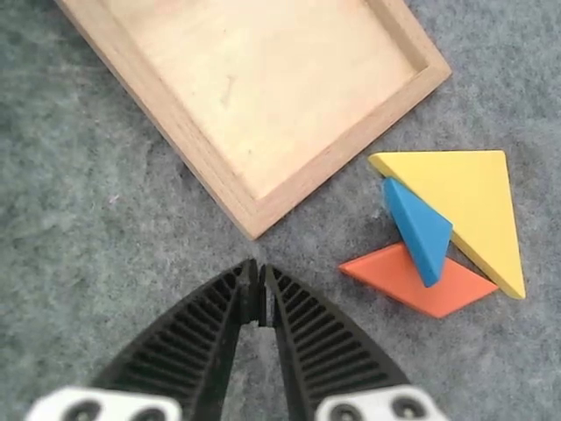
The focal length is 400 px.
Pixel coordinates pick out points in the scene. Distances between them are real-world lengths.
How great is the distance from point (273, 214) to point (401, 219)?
5.4 centimetres

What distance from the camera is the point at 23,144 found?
136 mm

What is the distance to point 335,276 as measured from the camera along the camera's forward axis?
0.530ft

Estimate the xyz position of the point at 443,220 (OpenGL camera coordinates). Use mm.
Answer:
(70, -6, -167)

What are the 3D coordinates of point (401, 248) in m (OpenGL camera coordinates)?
(0.051, -0.017, -0.163)

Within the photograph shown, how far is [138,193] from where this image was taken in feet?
0.475

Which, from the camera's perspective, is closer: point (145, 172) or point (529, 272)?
point (145, 172)

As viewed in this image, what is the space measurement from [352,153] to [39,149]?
0.116 metres

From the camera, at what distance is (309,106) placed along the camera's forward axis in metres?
0.166

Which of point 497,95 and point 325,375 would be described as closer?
point 325,375

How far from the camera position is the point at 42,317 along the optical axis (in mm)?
131

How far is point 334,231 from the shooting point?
164 millimetres

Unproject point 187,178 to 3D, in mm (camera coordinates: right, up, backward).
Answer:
(-34, 11, -150)

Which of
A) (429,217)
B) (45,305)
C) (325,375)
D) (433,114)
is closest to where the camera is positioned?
(325,375)

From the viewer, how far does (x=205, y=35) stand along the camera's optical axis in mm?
158

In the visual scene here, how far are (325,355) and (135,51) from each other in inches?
4.84

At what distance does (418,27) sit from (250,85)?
8.4 cm

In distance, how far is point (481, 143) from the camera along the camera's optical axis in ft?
0.631

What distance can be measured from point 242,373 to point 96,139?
100mm

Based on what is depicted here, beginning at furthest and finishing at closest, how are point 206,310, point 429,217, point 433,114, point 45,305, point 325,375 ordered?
point 433,114, point 429,217, point 45,305, point 206,310, point 325,375

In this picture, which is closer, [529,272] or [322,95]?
[322,95]

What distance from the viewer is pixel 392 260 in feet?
0.531

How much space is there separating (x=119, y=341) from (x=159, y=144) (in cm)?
7.1
